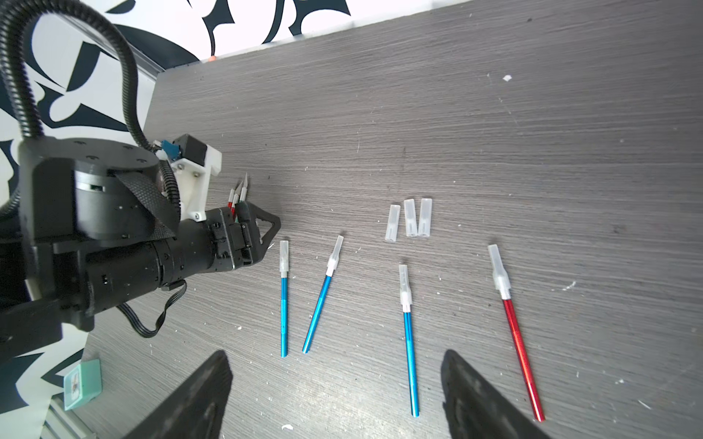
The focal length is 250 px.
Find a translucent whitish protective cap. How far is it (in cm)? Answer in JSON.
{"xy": [394, 215], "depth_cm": 30.0}
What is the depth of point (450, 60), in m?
0.318
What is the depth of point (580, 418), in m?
0.205
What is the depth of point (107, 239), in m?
0.169
